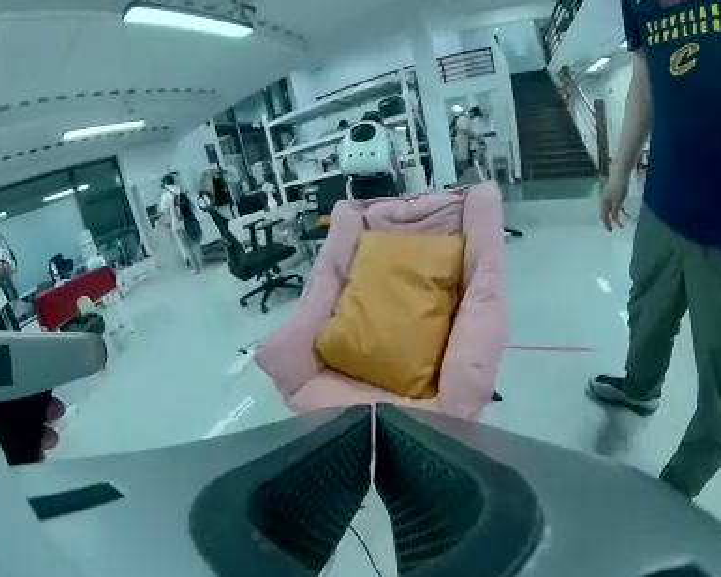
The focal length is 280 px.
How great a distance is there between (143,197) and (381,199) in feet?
17.129

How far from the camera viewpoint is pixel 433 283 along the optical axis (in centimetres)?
78.1

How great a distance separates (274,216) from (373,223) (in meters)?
2.201

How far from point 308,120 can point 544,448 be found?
4104mm

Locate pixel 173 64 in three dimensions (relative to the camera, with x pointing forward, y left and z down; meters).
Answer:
(2.448, 2.263, -2.597)

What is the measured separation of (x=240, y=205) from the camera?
5582mm

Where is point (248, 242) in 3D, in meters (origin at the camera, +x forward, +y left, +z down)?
(2.766, 1.146, -0.456)

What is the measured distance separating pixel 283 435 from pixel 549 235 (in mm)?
3195

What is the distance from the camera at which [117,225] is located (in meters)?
4.068

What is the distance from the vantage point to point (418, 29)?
2431mm

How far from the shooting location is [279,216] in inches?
116.81

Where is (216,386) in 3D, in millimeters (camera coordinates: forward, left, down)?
(1617, 884, 611)

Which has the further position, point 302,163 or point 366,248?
point 302,163

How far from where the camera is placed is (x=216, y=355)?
1.951 metres

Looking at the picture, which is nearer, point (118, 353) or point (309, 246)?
point (118, 353)

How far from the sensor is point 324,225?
305.8 centimetres

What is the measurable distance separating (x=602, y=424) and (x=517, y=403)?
345mm

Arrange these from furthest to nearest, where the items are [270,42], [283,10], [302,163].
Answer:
[302,163] → [270,42] → [283,10]

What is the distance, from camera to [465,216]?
34.48 inches

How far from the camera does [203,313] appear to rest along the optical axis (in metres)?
2.680

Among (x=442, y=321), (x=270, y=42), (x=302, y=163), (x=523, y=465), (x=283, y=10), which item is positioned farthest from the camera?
(x=302, y=163)

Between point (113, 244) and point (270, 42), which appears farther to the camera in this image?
point (113, 244)

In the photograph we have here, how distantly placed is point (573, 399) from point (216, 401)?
178.1 centimetres
